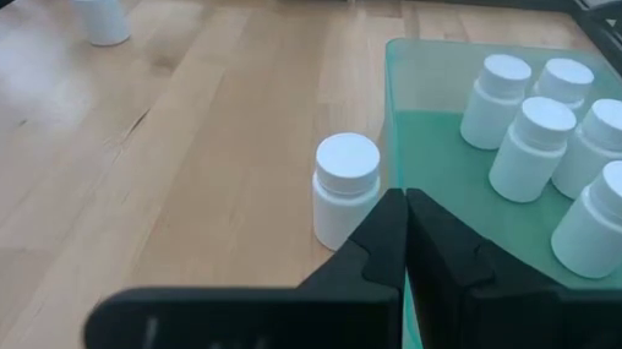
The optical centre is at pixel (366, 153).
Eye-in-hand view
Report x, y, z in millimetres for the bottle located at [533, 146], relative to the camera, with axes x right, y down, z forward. (110, -3, 257)
